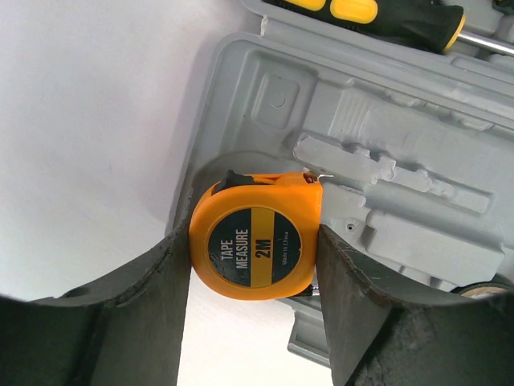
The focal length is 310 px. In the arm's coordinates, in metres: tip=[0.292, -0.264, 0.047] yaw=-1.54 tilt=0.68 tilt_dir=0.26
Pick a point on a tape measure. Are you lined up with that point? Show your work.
Tape measure: at (254, 227)
Where the gripper would land if it went straight down: (254, 232)
Offset right in the image ≈ 0.003 m
Offset up in the image ≈ 0.008 m
Image right, in the arm's axes = (cos(yaw), sin(yaw)) = (cos(-1.54), sin(-1.54)) = (0.031, -1.000)
Image up, in the arm's axes = (-sin(yaw), cos(yaw)) = (1.000, 0.031)
Move = offset right × image right + offset up × image up = 0.003 × (0.031, -1.000) + 0.008 × (1.000, 0.031) = (0.008, -0.003) m
Goal = tip + move = (0.292, -0.264) + (0.008, -0.003) = (0.300, -0.267) m
Distance to move = √(0.008² + (-0.003)²) = 0.009 m
Lined up (within 0.02 m)? 0.009 < 0.02, so yes
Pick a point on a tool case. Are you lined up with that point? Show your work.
Tool case: at (409, 126)
Where the gripper would land if it went straight down: (254, 232)
Offset right in the image ≈ 0.074 m
Offset up in the image ≈ 0.049 m
Image right, in the arm's axes = (cos(yaw), sin(yaw)) = (cos(-1.54), sin(-1.54)) = (0.031, -1.000)
Image up, in the arm's axes = (-sin(yaw), cos(yaw)) = (1.000, 0.031)
Move = offset right × image right + offset up × image up = 0.074 × (0.031, -1.000) + 0.049 × (1.000, 0.031) = (0.051, -0.072) m
Goal = tip + move = (0.292, -0.264) + (0.051, -0.072) = (0.343, -0.336) m
Distance to move = √(0.051² + (-0.072)²) = 0.088 m
Lined up (within 0.02 m)? 0.088 ≥ 0.02, so no
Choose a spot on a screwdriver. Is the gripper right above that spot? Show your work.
Screwdriver: at (429, 24)
Where the gripper would land if it went straight down: (254, 232)
Offset right in the image ≈ 0.073 m
Offset up in the image ≈ 0.091 m
Image right, in the arm's axes = (cos(yaw), sin(yaw)) = (cos(-1.54), sin(-1.54)) = (0.031, -1.000)
Image up, in the arm's axes = (-sin(yaw), cos(yaw)) = (1.000, 0.031)
Move = offset right × image right + offset up × image up = 0.073 × (0.031, -1.000) + 0.091 × (1.000, 0.031) = (0.093, -0.070) m
Goal = tip + move = (0.292, -0.264) + (0.093, -0.070) = (0.385, -0.334) m
Distance to move = √(0.093² + (-0.070)²) = 0.116 m
Lined up (within 0.02 m)? 0.116 ≥ 0.02, so no
